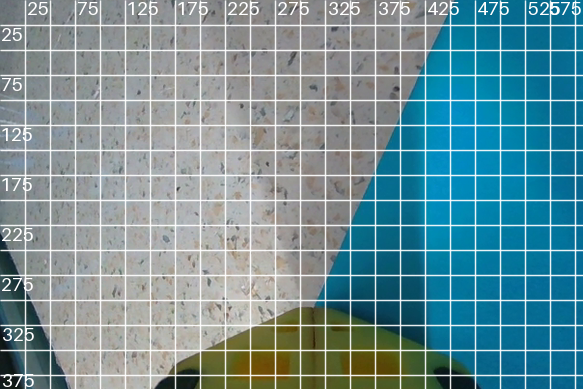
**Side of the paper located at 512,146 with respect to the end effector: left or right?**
For the paper located at 512,146, it's right.

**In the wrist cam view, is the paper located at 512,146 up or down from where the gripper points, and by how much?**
Jog 4.9cm up.

